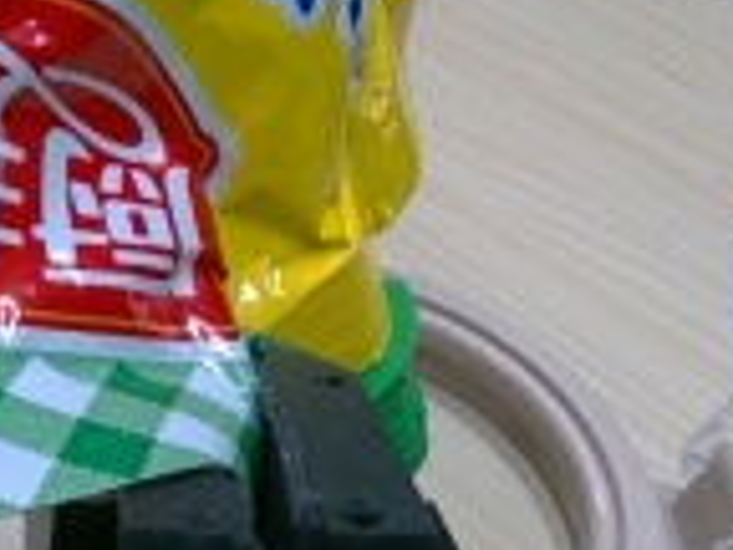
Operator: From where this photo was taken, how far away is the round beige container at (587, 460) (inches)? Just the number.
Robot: 6.1
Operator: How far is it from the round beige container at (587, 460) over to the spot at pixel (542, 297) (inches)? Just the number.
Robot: 7.6
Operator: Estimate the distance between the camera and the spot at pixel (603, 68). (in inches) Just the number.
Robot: 18.8
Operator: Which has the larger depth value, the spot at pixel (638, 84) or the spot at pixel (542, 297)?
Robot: spot at pixel (638, 84)
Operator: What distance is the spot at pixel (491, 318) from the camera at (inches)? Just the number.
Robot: 6.7
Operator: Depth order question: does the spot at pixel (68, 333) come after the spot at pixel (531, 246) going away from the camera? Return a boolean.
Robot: False
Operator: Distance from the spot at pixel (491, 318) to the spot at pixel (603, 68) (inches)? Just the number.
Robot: 12.9
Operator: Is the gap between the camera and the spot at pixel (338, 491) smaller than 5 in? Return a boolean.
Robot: True
